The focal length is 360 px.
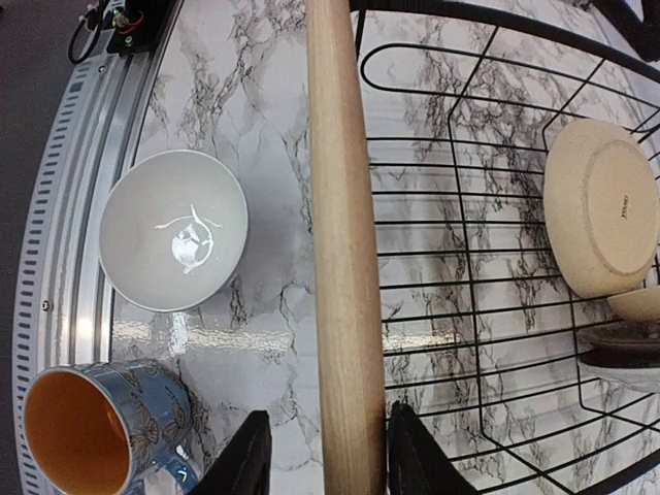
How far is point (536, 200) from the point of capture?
328 millimetres

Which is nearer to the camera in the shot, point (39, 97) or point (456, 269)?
point (456, 269)

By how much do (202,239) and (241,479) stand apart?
248 mm

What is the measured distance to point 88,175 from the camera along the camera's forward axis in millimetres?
303

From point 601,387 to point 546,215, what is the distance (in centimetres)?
20.7

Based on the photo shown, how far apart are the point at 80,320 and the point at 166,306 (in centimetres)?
12.4

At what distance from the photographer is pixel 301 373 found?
0.28 meters

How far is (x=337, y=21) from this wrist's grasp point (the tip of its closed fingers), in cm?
13.0

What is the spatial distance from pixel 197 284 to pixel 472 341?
0.24 m

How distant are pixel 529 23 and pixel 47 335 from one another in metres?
0.48

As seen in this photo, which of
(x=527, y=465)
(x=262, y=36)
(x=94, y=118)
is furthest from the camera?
(x=262, y=36)

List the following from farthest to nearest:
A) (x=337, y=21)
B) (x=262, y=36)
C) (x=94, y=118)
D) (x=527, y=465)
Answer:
(x=262, y=36)
(x=94, y=118)
(x=527, y=465)
(x=337, y=21)

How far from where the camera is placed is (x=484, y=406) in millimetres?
275

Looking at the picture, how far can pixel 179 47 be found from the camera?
1.141 feet

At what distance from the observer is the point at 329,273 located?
3.42 inches

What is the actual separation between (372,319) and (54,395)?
21.8 cm

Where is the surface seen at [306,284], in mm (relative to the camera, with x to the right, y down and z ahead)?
(-13, 32, 293)

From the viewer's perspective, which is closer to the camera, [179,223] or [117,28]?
[179,223]

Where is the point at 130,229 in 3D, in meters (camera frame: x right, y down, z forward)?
(-0.150, -0.012, 0.251)

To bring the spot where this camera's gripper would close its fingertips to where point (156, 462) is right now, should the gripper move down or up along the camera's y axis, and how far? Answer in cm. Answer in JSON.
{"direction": "down", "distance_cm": 9.2}

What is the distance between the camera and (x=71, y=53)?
0.33 m

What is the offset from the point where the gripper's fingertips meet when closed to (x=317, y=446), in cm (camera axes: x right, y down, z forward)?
(-0.7, 11.4, 16.7)

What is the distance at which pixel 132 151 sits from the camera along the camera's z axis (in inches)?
12.31

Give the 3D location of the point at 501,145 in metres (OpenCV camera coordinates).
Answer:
(0.193, -0.106, 0.340)

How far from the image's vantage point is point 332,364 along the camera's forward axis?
8.2cm

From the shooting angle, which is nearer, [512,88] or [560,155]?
[560,155]

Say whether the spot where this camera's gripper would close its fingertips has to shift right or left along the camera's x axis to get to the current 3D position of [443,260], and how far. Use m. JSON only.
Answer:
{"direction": "right", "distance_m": 0.106}
